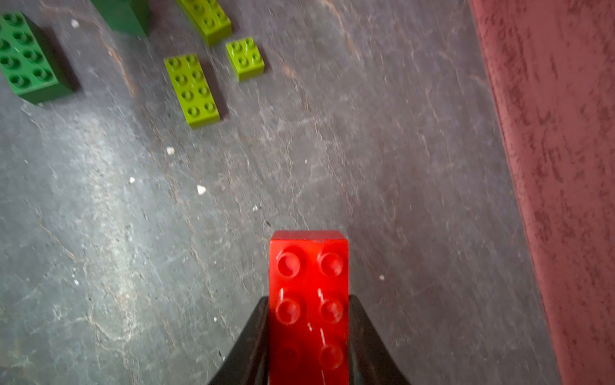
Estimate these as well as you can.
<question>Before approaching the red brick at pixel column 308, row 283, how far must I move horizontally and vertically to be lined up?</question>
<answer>right: 0.1 cm / up: 1.9 cm</answer>
